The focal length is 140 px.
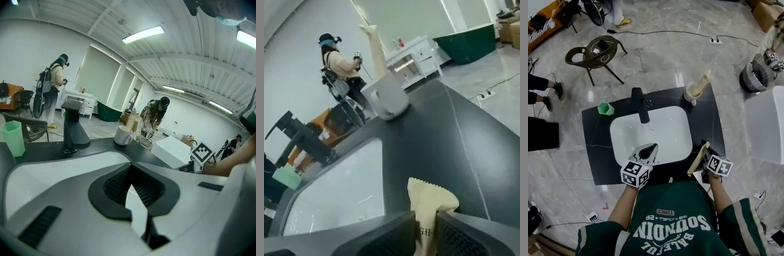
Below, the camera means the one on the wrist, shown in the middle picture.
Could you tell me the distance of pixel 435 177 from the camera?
155 millimetres

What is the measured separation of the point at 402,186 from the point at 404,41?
3.118 metres

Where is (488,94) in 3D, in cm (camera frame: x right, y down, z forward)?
(102.8, -39.3, 126.1)

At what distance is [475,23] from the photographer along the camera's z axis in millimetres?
2348

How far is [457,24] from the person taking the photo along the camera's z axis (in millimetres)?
2373

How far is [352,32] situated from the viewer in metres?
2.536

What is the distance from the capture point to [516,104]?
95.5 centimetres

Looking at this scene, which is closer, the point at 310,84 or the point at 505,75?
the point at 505,75

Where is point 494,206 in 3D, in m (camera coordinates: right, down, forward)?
(0.088, 0.071, 0.090)

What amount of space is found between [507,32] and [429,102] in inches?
122.02

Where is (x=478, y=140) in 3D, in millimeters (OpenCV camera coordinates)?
(109, 14, 153)

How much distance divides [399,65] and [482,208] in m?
2.968

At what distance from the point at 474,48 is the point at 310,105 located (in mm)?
3586

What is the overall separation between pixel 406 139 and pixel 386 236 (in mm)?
191

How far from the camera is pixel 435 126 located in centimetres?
22.9

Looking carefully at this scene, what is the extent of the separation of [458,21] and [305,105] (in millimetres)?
3776

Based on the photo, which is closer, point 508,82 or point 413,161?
point 413,161

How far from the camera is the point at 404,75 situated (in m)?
2.541

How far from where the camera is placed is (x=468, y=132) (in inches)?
6.79

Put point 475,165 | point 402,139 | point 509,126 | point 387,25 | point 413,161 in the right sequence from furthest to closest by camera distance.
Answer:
point 387,25 → point 509,126 → point 402,139 → point 413,161 → point 475,165

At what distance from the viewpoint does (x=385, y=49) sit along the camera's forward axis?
2.764m

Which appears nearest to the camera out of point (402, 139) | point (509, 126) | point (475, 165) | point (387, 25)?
point (475, 165)
